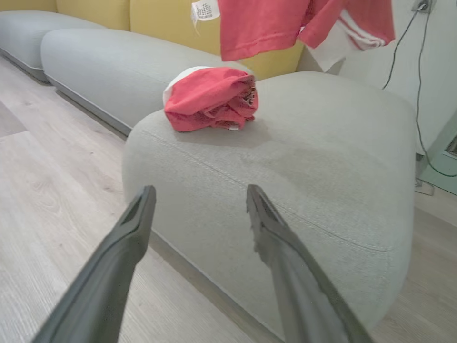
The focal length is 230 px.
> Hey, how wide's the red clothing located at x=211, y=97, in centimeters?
I'd put it at 10.9 centimeters.
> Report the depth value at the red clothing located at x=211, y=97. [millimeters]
Depth: 388 millimeters.
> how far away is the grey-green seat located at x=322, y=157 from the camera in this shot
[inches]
About 16.0 inches from the camera.
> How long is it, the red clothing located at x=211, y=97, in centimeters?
17.8 centimeters end to end.
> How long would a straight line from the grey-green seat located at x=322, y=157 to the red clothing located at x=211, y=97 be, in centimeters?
22.3 centimeters or so.
